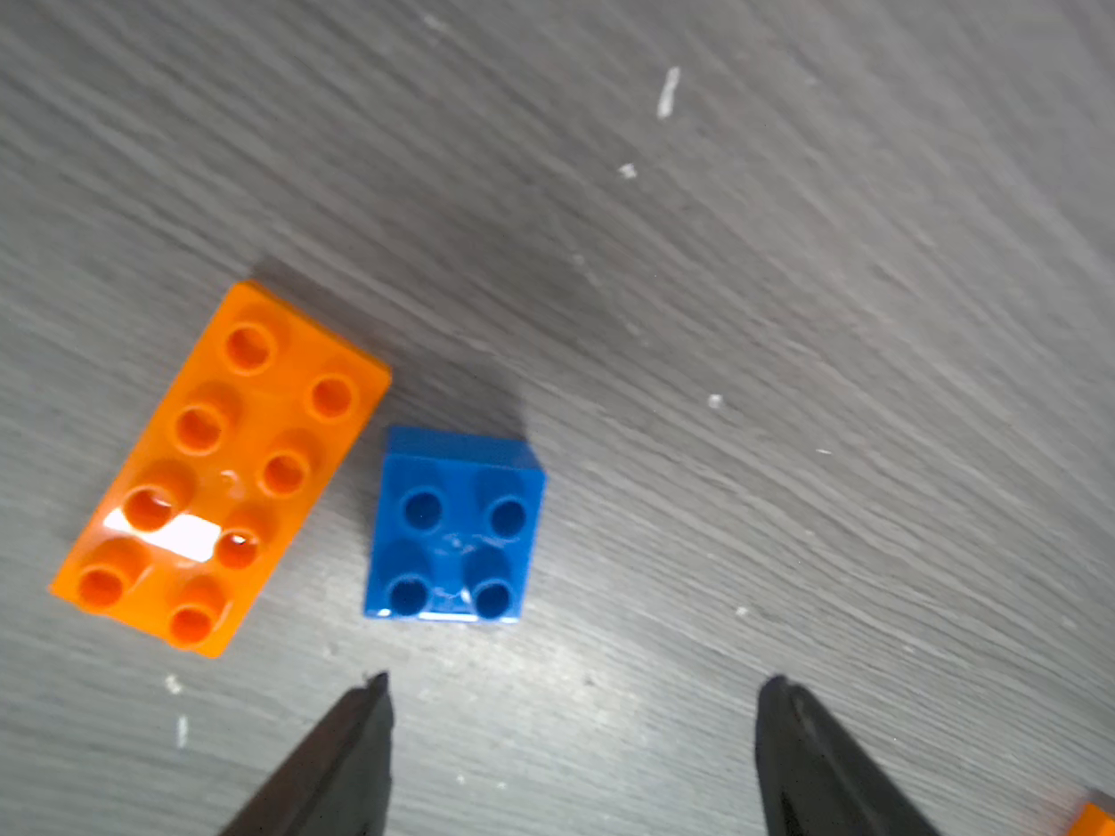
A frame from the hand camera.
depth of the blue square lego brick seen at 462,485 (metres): 0.114
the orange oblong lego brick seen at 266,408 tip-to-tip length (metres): 0.062
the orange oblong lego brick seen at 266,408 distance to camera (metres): 0.110
